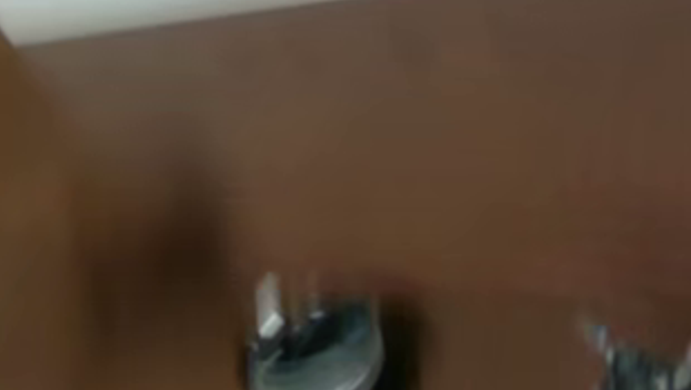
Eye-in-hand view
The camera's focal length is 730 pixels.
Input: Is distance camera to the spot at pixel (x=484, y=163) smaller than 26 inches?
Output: yes
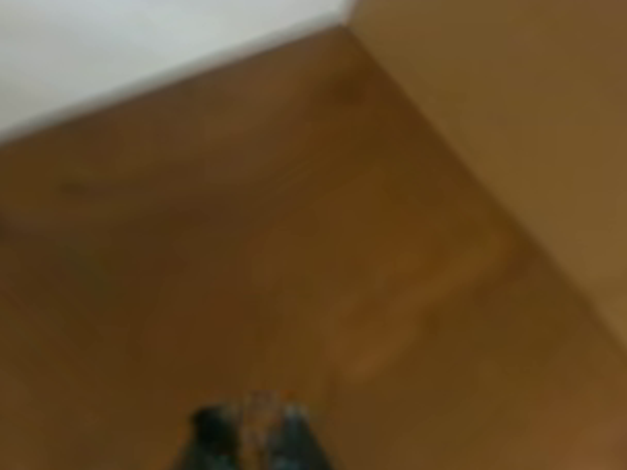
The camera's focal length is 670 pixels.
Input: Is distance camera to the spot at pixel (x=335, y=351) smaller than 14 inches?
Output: no
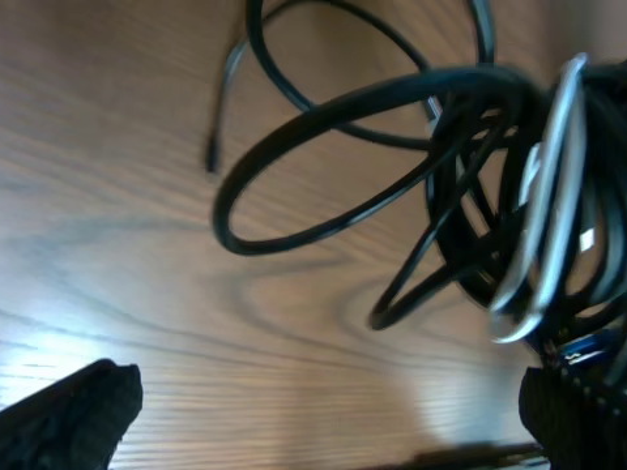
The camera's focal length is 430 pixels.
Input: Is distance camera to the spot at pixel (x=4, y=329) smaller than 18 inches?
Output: yes
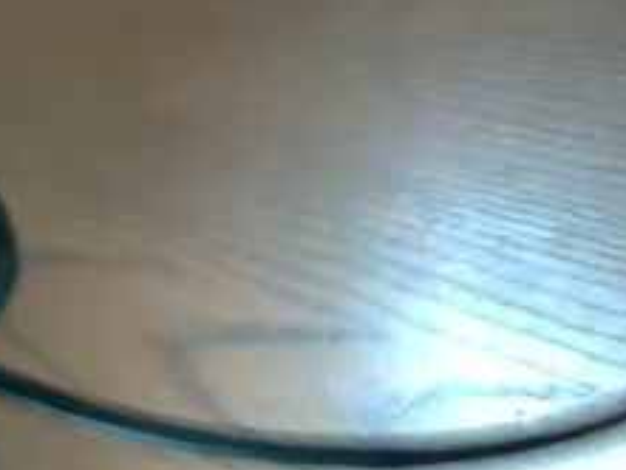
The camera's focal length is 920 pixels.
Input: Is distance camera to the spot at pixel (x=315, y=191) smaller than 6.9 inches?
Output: no
